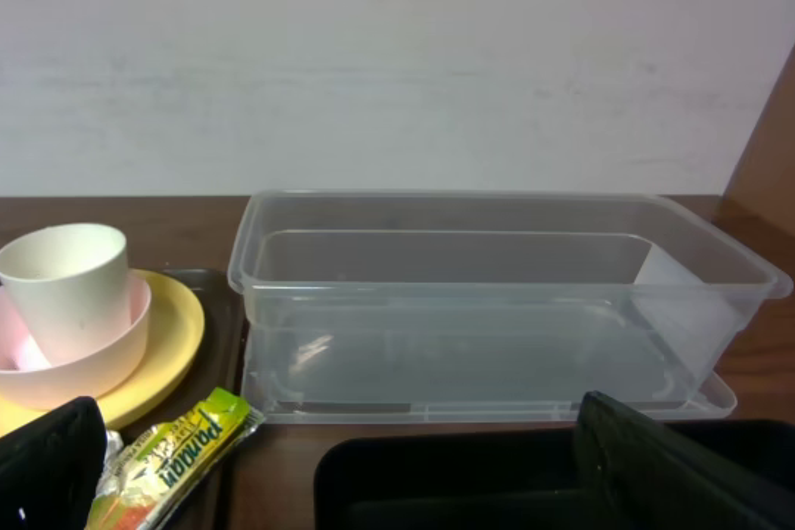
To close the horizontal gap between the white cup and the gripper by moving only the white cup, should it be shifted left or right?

Right

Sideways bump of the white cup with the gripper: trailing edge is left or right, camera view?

Right

